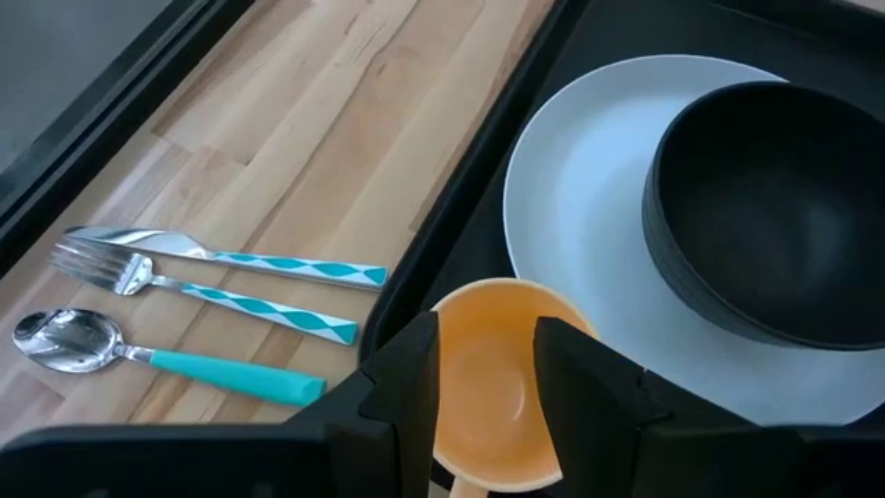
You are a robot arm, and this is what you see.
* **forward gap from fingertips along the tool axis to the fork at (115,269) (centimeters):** 17.9
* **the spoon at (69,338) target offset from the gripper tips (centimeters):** left 24.6 / down 8.9 / forward 14.4
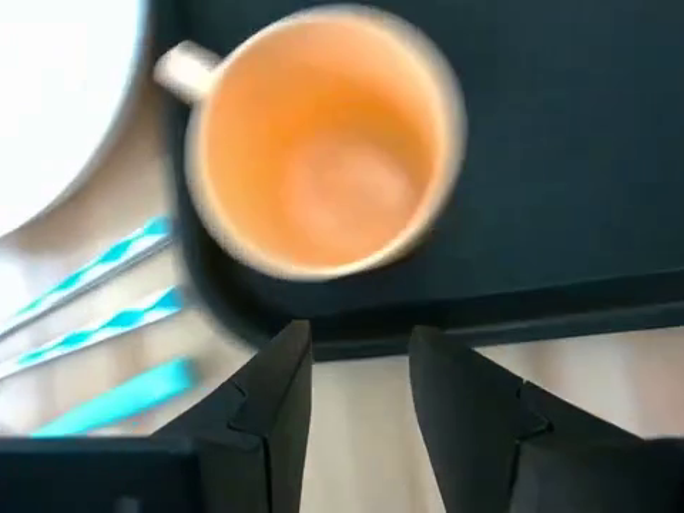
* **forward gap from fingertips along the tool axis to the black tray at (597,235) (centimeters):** 10.5
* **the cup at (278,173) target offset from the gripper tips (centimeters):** left 2.8 / up 2.3 / forward 10.3
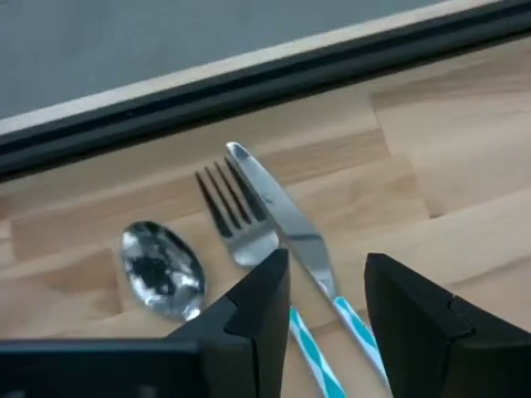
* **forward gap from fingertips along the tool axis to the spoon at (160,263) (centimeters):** 7.5
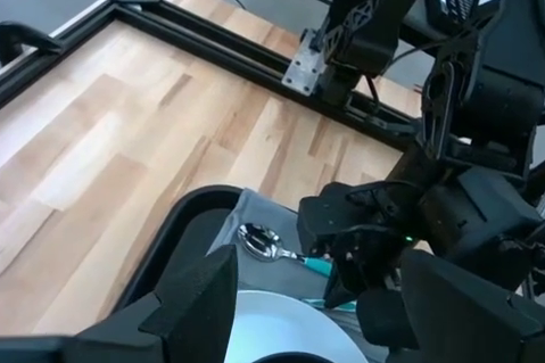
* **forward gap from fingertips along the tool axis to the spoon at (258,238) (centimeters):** 28.6
